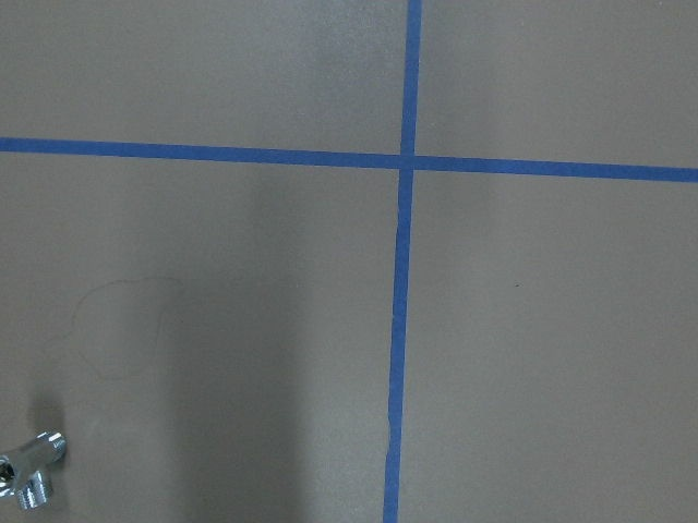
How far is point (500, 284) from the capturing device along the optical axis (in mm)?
357

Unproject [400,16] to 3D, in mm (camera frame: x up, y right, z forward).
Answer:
(173, 37, 358)

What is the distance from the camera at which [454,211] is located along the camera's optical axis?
35.7 cm

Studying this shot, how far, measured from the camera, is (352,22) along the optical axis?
0.358m

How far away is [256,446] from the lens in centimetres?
35.5

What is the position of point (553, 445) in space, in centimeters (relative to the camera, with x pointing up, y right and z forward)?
(-13.2, 14.5, 35.6)

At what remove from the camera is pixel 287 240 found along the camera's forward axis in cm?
35.6

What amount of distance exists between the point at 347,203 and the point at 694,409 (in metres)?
0.288

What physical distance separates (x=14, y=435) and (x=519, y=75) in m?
0.440

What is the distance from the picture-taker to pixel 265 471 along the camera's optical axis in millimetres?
355

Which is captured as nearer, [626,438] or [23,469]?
[23,469]

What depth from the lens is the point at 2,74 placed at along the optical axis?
1.166 ft

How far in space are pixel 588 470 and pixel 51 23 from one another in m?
0.497

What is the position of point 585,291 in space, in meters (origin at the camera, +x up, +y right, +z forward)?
(-0.023, 0.168, 0.358)

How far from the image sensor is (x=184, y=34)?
0.357m

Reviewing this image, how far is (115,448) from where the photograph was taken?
0.354 m

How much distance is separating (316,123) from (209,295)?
5.65 inches

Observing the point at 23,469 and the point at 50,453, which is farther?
the point at 50,453

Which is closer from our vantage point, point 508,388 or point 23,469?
point 23,469

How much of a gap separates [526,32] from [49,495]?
45.3 centimetres

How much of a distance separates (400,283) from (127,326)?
19.6 centimetres
